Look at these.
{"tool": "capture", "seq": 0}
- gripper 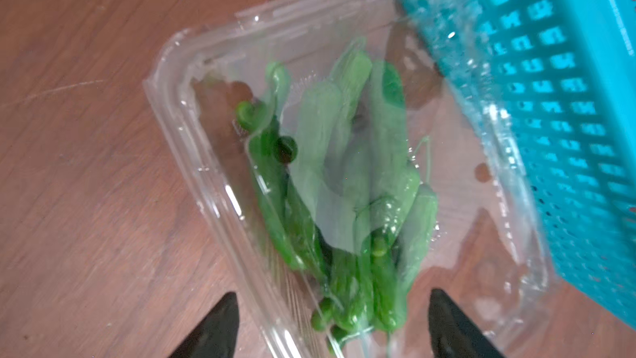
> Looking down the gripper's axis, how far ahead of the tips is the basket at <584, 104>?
4.4 centimeters.
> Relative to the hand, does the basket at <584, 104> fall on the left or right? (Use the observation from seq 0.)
Right.
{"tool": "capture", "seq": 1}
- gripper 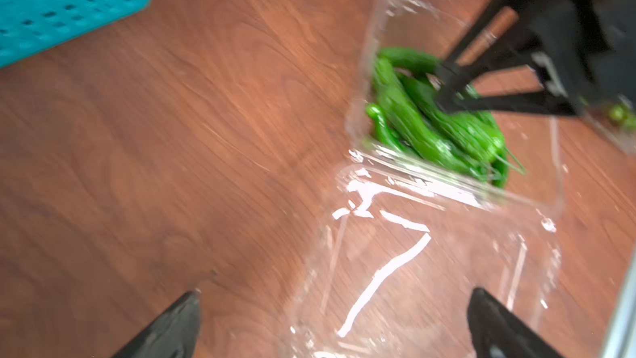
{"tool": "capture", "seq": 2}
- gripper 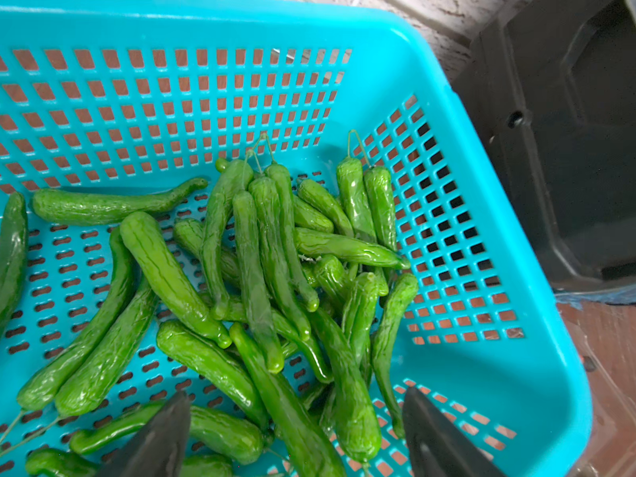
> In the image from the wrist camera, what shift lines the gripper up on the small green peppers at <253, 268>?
2.9 centimeters left / 0.1 centimeters up.
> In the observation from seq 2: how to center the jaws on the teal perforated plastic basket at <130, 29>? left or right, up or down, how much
7.5 centimeters left / 11.3 centimeters up.
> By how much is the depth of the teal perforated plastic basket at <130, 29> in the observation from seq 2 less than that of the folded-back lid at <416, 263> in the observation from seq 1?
9.4 centimeters.
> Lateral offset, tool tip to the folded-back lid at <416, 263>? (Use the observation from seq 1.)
6.0 centimeters right.
